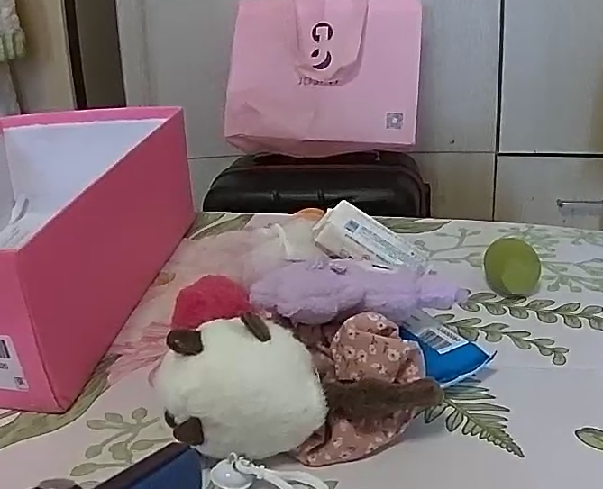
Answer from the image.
- Would you say pixel (462,111) sits under 73 in away from the camera? Return a boolean.
- True
- Pixel (200,240) — depth? [inches] Roughly is fine.
- 23 in.
- What depth would a depth sensor at the camera report for pixel (28,311)? [inches] Roughly is fine.
- 14 in.
- Give the depth of pixel (488,447) relative to the camera. [inches] Roughly is fine.
- 13 in.
- Camera-to-pixel (437,39) range? [inches] Roughly is fine.
- 45 in.
